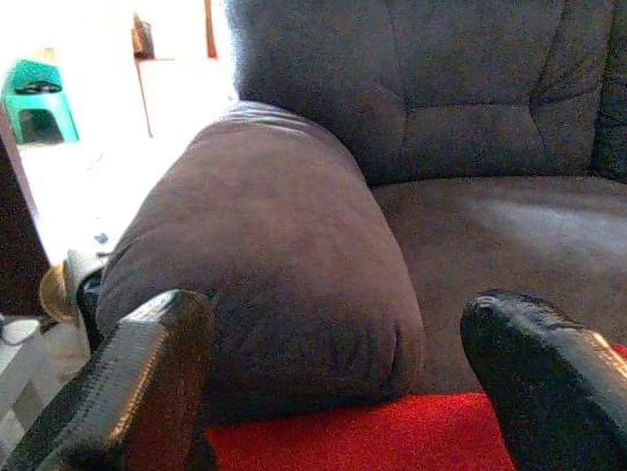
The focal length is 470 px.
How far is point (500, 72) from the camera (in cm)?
80.0
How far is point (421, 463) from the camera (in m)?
0.341
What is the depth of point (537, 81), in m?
0.817
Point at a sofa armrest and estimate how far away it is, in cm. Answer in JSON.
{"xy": [265, 222], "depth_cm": 36.8}
